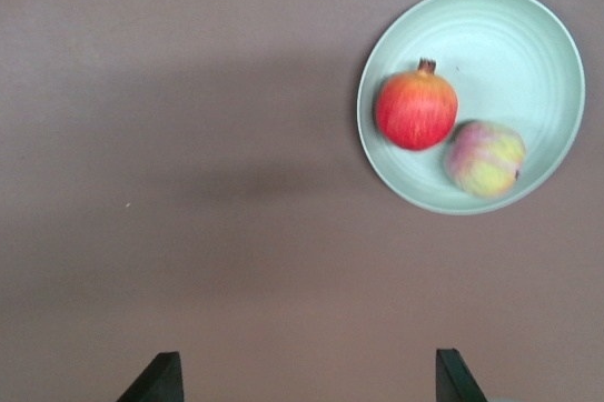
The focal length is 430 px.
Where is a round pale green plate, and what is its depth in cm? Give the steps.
Location: (506, 53)
Opposite edges: (358, 99), (584, 99)
Apparent size = 584 − 358 = 226 px
True size ≈ 22.3 cm
Distance = focal length × true size / apparent size = 430 × 22.3 / 226 = 42.4 cm
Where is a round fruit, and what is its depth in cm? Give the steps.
Location: (417, 103)
Opposite edges: (382, 132), (451, 86)
Apparent size = √((451 − 382)² + (132 − 86)²) = 83 px
True size ≈ 7.6 cm
Distance = focal length × true size / apparent size = 430 × 7.6 / 83 = 39.4 cm
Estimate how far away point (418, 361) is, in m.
0.56
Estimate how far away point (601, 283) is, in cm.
51.4
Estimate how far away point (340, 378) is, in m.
0.58
